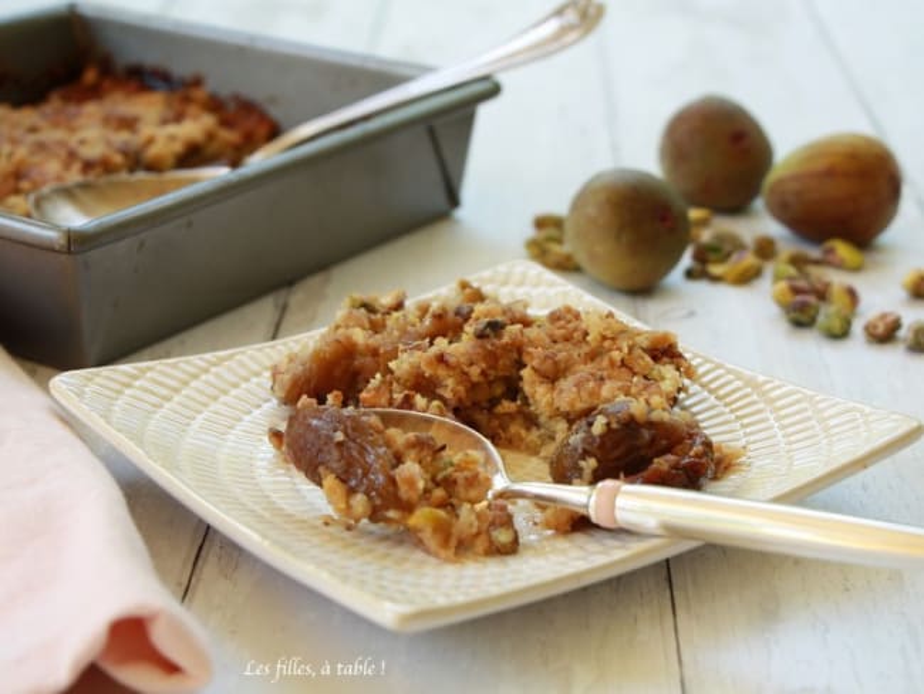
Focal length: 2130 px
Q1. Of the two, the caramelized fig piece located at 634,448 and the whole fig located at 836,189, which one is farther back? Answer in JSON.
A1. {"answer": "whole fig"}

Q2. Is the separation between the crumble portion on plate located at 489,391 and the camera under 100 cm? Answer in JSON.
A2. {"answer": true}

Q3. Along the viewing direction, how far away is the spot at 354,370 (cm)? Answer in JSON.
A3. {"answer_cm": 56.3}

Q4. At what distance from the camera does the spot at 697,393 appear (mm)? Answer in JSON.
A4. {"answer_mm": 573}

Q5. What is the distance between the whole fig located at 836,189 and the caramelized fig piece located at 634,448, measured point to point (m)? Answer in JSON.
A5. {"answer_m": 0.239}

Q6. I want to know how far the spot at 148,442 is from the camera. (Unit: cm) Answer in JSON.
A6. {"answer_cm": 53.1}

